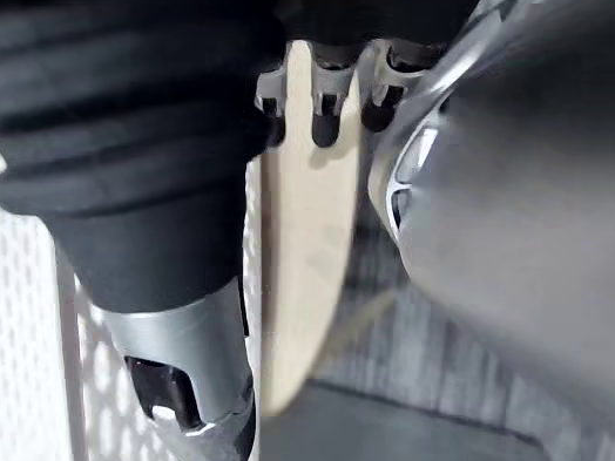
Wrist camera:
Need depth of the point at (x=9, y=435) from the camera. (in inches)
10.3
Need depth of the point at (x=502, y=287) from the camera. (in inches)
3.6
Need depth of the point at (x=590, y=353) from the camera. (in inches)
4.3
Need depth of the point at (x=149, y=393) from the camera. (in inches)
2.7
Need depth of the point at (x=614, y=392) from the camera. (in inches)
4.4
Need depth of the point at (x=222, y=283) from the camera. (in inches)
2.6
